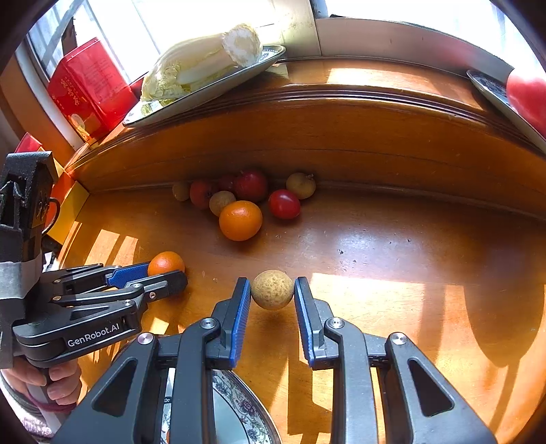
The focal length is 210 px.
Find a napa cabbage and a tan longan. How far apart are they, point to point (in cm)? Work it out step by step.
Napa cabbage: pixel (201, 65), depth ≈ 10.7 cm
Tan longan: pixel (273, 290), depth ≈ 11.2 cm
Difference across the image ≈ 15.6 cm
Depth difference = 11.2 - 10.7 = 0.5 cm
Total distance = sqrt(difference across the image^2 + depth difference^2) = sqrt(15.6^2 + 0.5^2) = 15.6 cm
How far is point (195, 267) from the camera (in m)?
0.18
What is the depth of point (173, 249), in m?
0.20
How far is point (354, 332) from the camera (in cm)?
7.2
